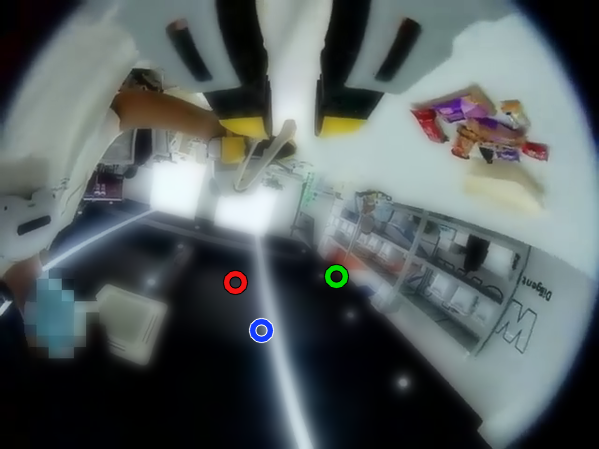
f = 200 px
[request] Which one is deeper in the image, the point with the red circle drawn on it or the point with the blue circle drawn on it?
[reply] point with the red circle drawn on it
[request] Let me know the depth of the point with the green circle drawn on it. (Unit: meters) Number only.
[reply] 4.75
